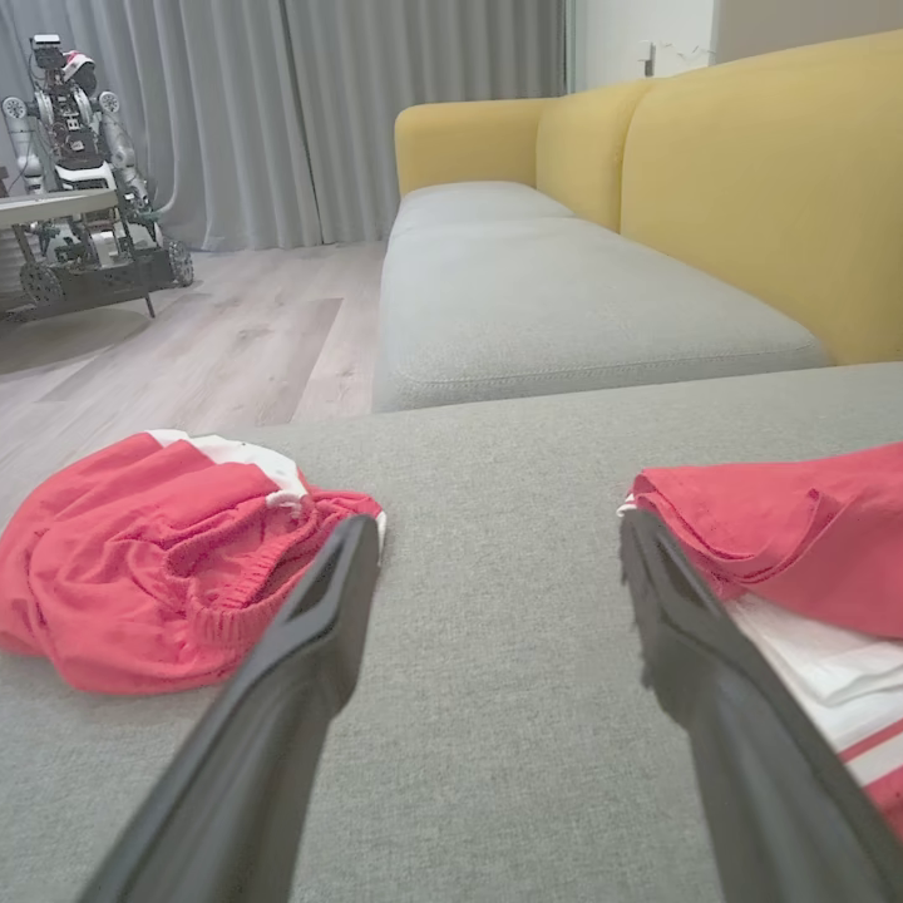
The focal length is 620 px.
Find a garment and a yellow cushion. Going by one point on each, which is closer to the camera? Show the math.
Garment: at (163, 541), depth ≈ 32.1 cm
Yellow cushion: at (587, 117), depth ≈ 183.3 cm
Comparison: 32.1 < 183.3
Closer: garment
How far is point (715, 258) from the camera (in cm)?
109.0
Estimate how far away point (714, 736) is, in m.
0.072
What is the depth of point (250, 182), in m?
3.438
